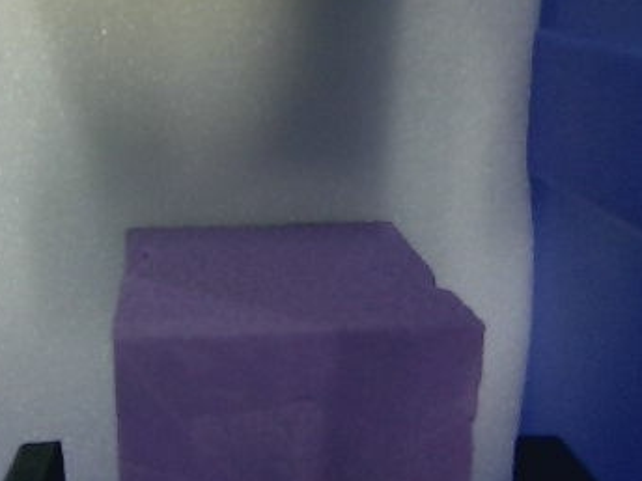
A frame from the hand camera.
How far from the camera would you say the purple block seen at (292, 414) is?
Roughly 14.1 centimeters
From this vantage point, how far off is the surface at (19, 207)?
Roughly 18.3 centimeters
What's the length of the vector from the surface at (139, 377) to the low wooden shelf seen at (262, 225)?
I don't see the low wooden shelf anywhere in the frame.
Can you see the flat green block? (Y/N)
N
